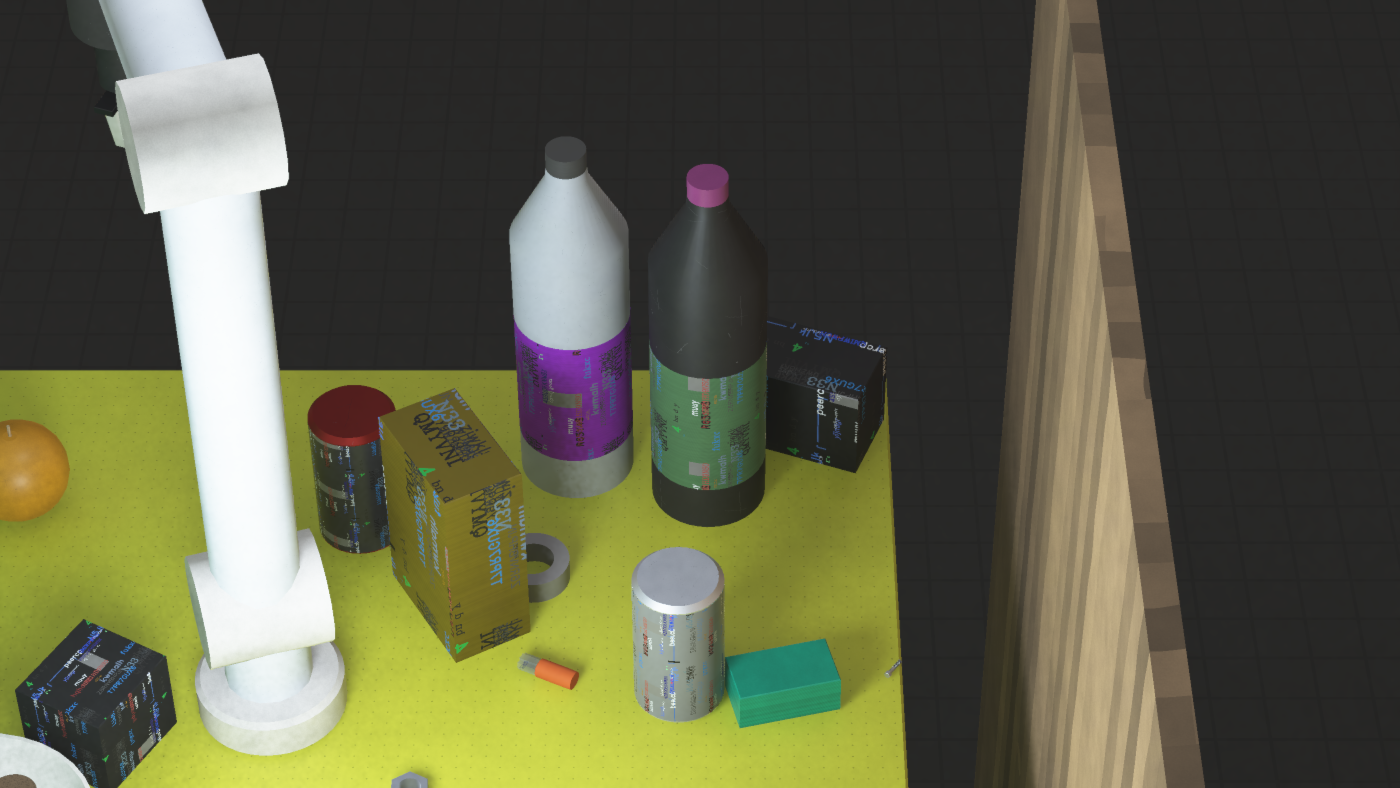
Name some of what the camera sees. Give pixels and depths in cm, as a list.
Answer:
- can (678,634): 237.8 cm

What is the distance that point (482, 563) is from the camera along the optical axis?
243.7 centimetres

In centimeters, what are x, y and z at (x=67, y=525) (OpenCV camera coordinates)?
(-48.7, 10.1, 259.7)

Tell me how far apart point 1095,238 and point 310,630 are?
2.102ft

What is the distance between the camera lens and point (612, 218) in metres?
2.472

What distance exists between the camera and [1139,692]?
6.155ft

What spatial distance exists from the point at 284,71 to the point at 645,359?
711 mm

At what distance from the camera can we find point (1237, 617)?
355.4 centimetres

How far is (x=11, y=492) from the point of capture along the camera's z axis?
2552 mm

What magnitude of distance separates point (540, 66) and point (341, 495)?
1798 mm

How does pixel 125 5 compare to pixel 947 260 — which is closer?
pixel 125 5

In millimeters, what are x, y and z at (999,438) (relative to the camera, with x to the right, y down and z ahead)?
(333, 50, 3755)

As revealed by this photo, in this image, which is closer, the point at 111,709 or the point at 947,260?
the point at 111,709

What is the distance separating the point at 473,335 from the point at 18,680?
1452 millimetres

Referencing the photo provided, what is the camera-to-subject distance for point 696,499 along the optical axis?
257.4 cm

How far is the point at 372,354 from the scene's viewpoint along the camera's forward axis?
152.00 inches

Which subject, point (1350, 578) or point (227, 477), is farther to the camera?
point (1350, 578)

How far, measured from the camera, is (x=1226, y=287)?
3940 mm
